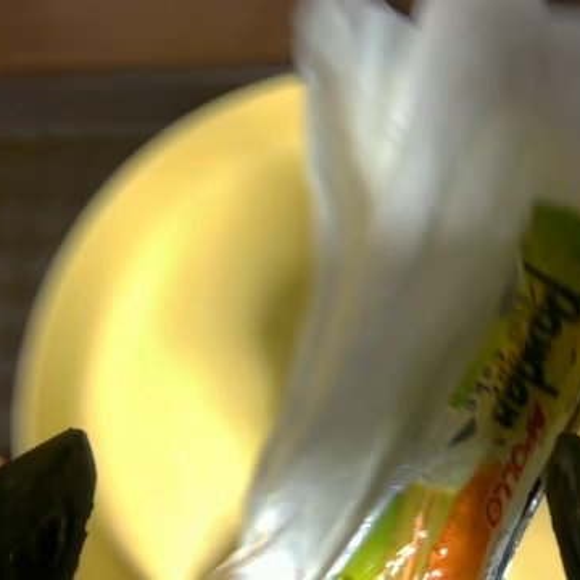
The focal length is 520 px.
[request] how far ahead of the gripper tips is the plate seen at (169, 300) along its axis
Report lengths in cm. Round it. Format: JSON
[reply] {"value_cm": 7}
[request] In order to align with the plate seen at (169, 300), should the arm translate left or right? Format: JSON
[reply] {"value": "left"}
